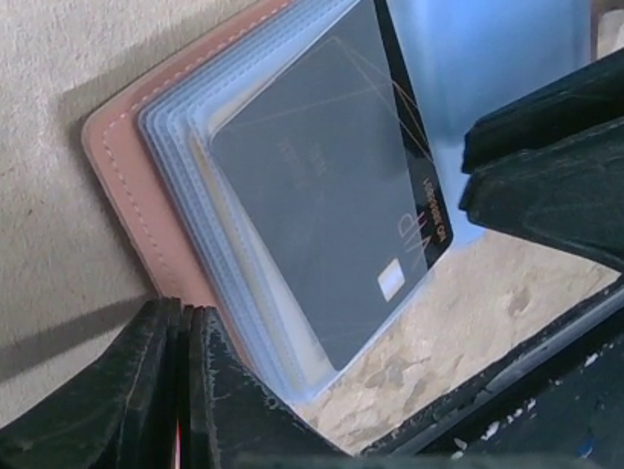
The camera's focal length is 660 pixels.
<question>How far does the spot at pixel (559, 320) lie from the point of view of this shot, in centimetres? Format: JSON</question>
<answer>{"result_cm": 30.0}</answer>
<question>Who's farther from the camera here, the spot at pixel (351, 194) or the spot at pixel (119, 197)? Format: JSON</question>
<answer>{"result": "spot at pixel (351, 194)"}</answer>
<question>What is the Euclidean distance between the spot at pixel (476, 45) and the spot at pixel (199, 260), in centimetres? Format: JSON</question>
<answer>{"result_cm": 9.0}</answer>
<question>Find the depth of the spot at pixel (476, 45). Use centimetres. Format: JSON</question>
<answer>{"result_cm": 17.2}</answer>
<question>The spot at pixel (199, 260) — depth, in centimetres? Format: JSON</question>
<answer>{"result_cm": 14.4}</answer>
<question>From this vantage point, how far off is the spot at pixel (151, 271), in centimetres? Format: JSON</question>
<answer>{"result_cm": 14.2}</answer>
